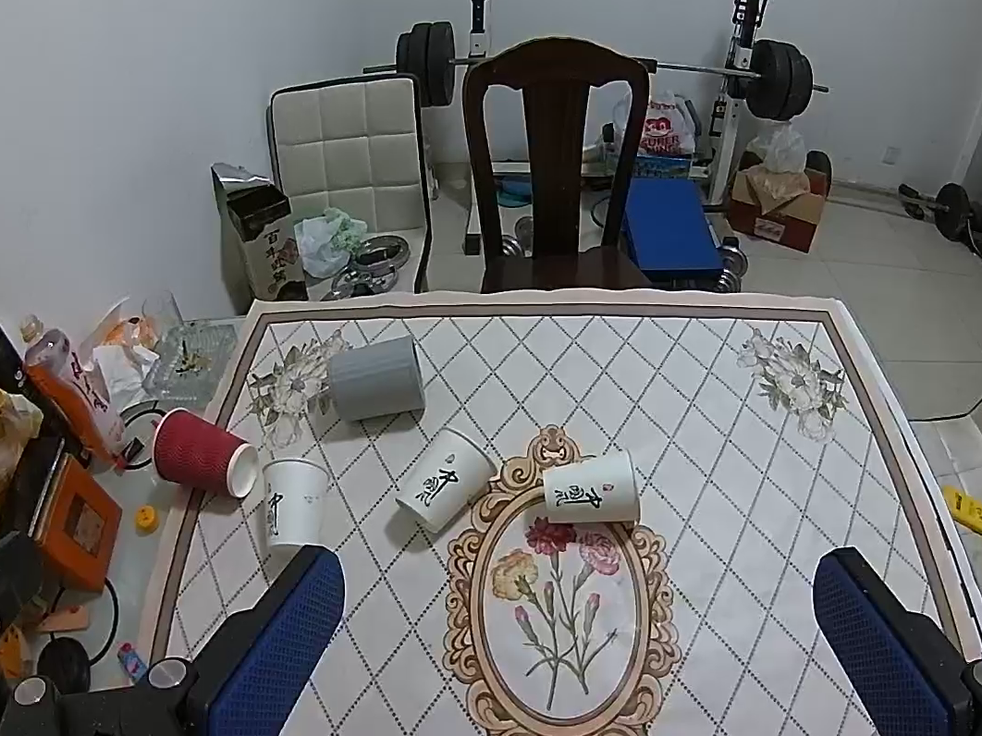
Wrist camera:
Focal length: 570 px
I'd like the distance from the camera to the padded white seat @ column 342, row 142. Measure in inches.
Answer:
It's 50.5 inches away.
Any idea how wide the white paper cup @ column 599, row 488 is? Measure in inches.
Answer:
About 2.4 inches, judging by the image.
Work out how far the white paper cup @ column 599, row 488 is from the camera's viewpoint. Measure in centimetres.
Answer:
53.2 centimetres.
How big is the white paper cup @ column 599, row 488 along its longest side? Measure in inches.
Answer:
About 3.5 inches.
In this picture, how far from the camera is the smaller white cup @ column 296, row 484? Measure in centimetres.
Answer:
Somewhere near 50.8 centimetres.
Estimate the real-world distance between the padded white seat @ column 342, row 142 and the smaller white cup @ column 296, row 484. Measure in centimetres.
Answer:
Roughly 111.1 centimetres in a straight line.
